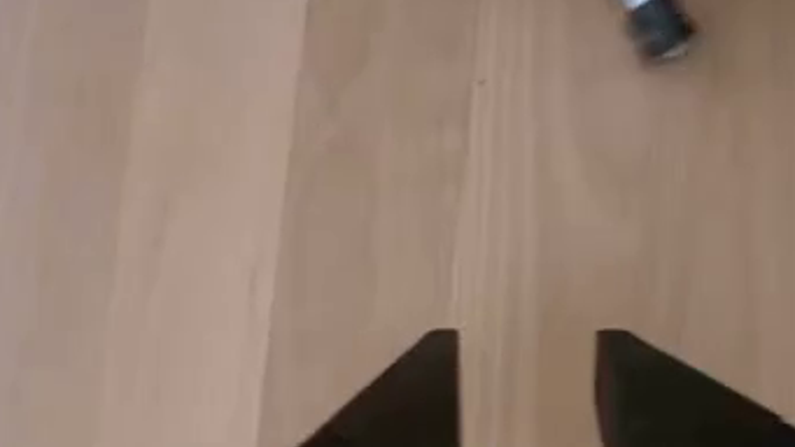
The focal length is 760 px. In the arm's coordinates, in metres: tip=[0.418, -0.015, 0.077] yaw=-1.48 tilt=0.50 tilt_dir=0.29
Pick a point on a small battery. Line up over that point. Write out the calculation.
Small battery: pixel (658, 22)
Where the gripper would land: (548, 357)
Gap right in the picture ≈ 0.030 m
Gap up in the picture ≈ 0.085 m
Picture right, in the arm's axes = (cos(yaw), sin(yaw)) = (cos(-1.48), sin(-1.48)) = (0.091, -0.996)
Picture up, in the arm's axes = (-sin(yaw), cos(yaw)) = (0.996, 0.091)
Move = gap right × picture right + gap up × picture up = 0.030 × (0.091, -0.996) + 0.085 × (0.996, 0.091) = (0.087, -0.022) m
Goal = tip + move = (0.418, -0.015) + (0.087, -0.022) = (0.505, -0.037) m
Length of the move = √(0.087² + (-0.022)²) = 0.090 m
Already lined up (within 0.02 m)? 0.090 ≥ 0.02, so no
